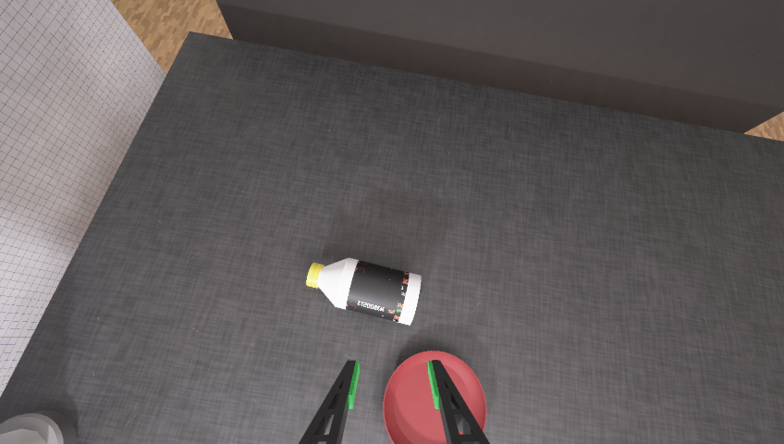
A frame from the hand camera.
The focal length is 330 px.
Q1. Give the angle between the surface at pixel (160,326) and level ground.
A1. About 0°.

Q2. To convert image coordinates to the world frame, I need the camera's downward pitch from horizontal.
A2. About 70°.

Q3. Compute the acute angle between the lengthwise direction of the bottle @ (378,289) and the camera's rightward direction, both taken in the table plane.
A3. About 13°.

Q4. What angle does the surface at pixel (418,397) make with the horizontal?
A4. About 0°.

